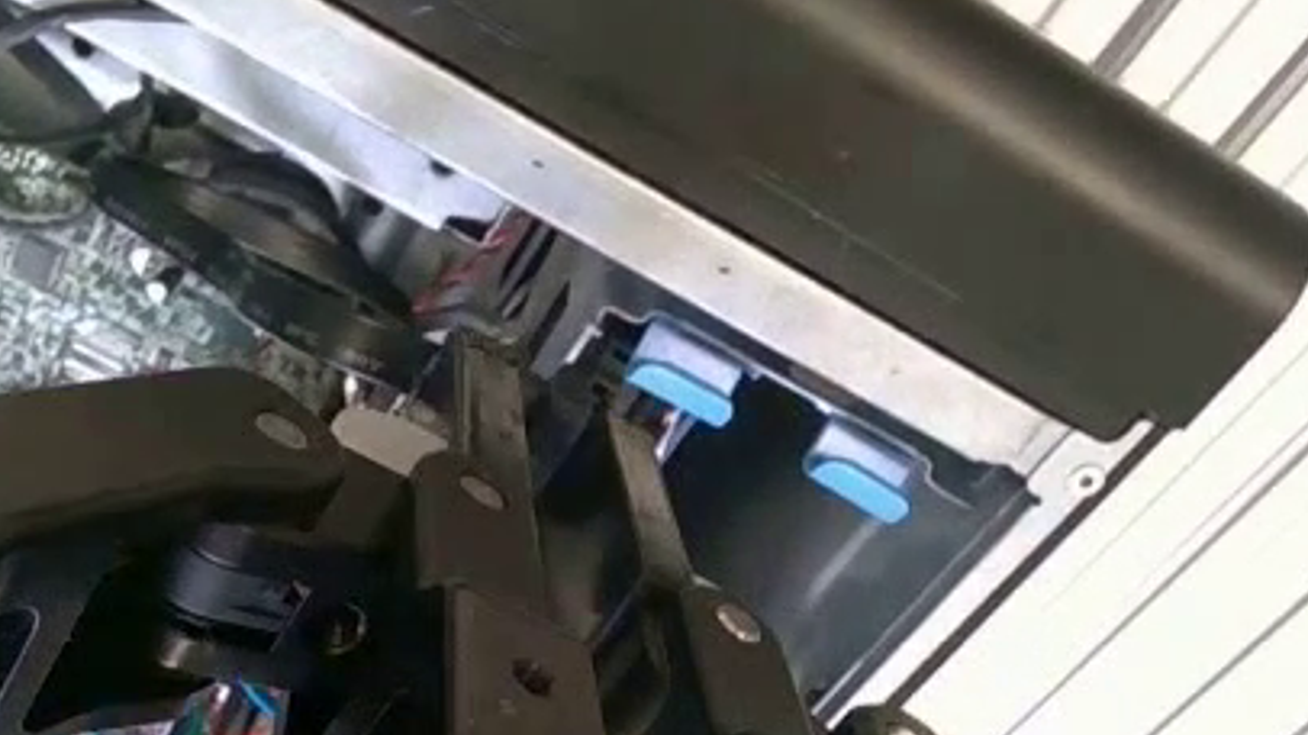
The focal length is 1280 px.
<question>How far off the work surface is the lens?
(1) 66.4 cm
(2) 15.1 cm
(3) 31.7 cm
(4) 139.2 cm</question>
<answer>(3)</answer>
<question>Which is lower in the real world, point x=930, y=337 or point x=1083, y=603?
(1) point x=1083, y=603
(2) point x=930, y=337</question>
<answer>(1)</answer>
